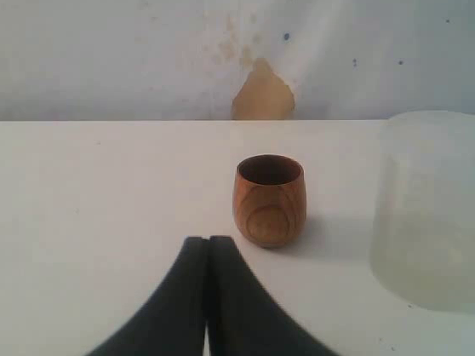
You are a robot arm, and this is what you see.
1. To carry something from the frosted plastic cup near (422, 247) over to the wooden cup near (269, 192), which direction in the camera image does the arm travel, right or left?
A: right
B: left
B
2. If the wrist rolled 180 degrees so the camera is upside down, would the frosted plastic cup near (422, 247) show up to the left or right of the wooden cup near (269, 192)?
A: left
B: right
A
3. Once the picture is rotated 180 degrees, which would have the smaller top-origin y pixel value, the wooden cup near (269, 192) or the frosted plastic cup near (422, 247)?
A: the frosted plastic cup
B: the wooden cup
A
